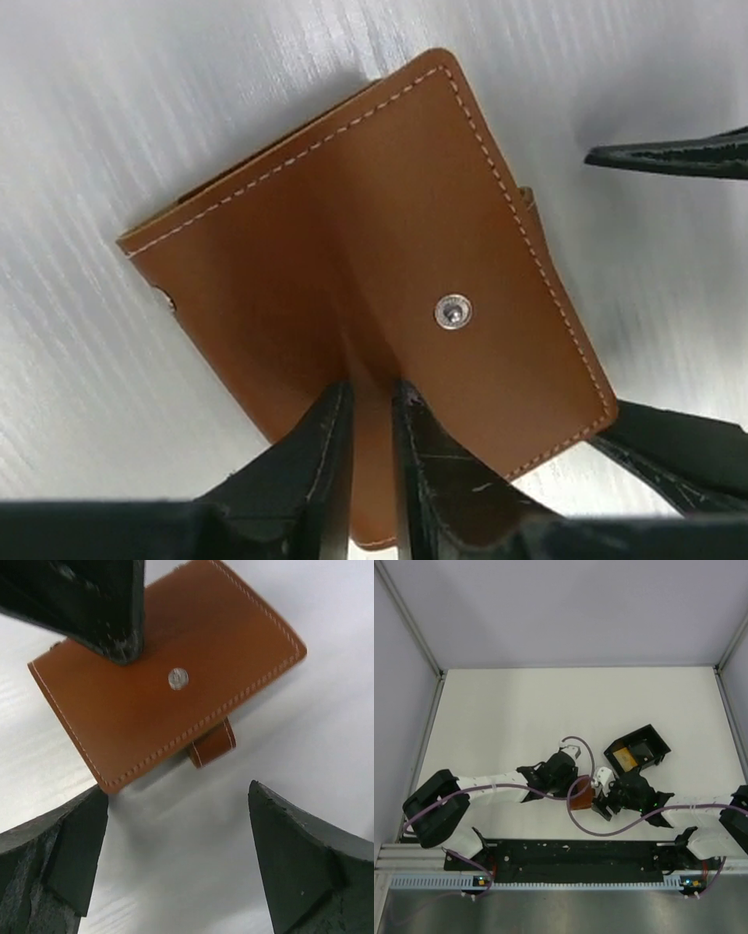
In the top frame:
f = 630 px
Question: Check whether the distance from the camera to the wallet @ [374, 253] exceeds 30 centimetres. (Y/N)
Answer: N

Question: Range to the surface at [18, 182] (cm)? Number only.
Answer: 13.1

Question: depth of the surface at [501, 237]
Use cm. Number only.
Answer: 14.4

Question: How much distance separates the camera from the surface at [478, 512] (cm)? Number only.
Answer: 7.2

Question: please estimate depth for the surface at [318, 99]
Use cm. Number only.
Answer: 14.9

